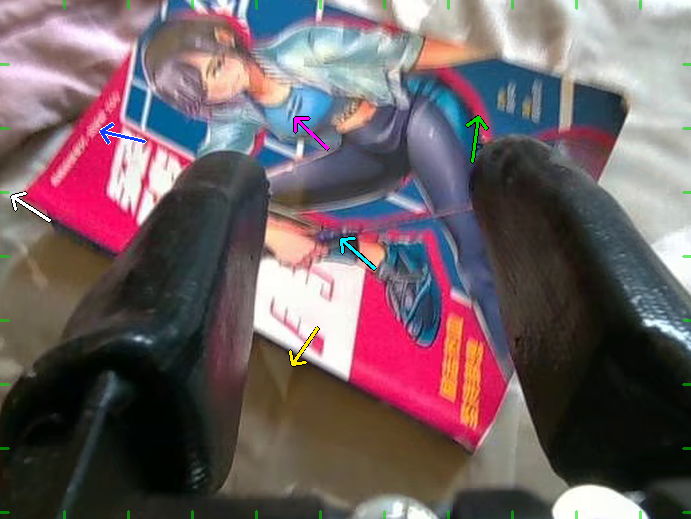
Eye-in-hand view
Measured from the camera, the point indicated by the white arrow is 245 millimeters away.
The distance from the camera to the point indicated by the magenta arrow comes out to 233 millimeters.
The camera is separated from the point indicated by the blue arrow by 235 millimeters.
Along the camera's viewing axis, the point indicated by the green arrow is 220 millimeters out.
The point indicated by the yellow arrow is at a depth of 213 millimeters.
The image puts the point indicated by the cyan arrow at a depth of 213 millimeters.
